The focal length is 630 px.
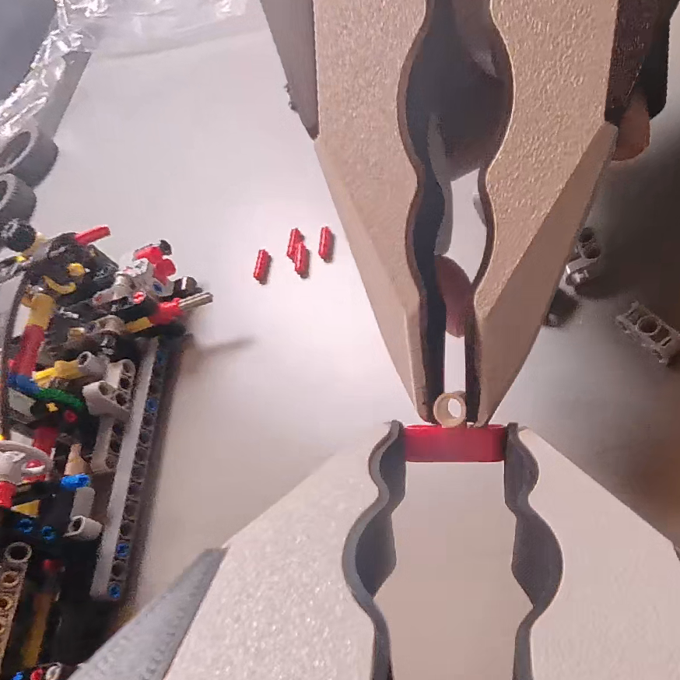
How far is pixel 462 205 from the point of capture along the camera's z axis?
26.1 cm

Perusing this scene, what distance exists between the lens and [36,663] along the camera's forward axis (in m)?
0.22

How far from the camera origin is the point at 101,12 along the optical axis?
0.54 m

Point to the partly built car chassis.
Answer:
[48, 470]

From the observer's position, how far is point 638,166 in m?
0.23

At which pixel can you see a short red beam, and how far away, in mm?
[454,443], 137 mm

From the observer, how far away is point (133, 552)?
0.822 feet

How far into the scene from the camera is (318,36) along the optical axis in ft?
0.50

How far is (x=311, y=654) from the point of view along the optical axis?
2.86 inches
